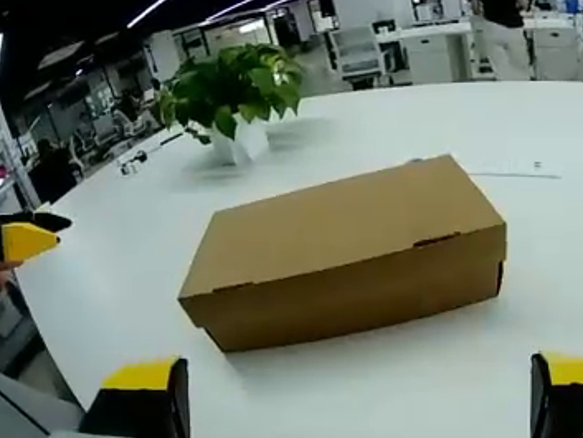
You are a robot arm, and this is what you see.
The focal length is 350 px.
1. Could you tell me how far apart pixel (283, 433) and pixel (364, 119) really are? Tell me briefly.
Estimated: 0.773 m.
2. how far away is pixel (421, 415) from the camera in this shot
Tell me briefly.
Roughly 0.227 m from the viewpoint.
3. Of pixel (364, 119) and pixel (296, 9), which has the smaller depth? Tell me briefly.
Going with pixel (364, 119).
4. Between pixel (283, 433) and pixel (341, 103), which is further from where the shot was taken? Answer in a sentence.
I'd go with pixel (341, 103).
5. what depth is pixel (322, 4) at
Tell me briefly.
5.160 m or so.
6. I'd like the distance from the camera to pixel (126, 108). Tell me briefly.
5.480 m or so.
7. Tell me the distance between pixel (341, 103) and pixel (126, 108). Tell me briefly.
Approximately 5.623 m.
8. How far apart, point to point, are pixel (296, 9) and pixel (322, 4)? Tell me briefly.
About 0.524 m, straight-line.
